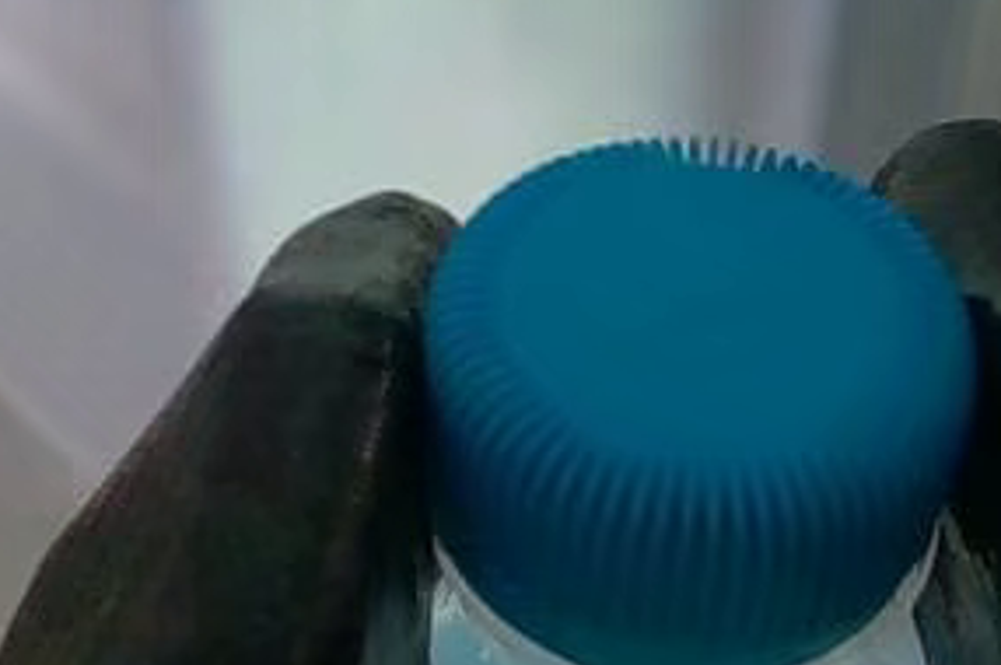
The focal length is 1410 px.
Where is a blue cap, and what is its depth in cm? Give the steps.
Position in the image: (698, 344)
Edges: (439, 414), (967, 414)
Size in the image = 967 - 439 = 528 px
True size: about 2.7 cm
Distance from the camera = focal length * true size / size in the image = 1410 * 2.7 / 528 = 7.2 cm
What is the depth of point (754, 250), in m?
0.076
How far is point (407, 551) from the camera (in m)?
0.070
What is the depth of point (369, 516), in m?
0.063
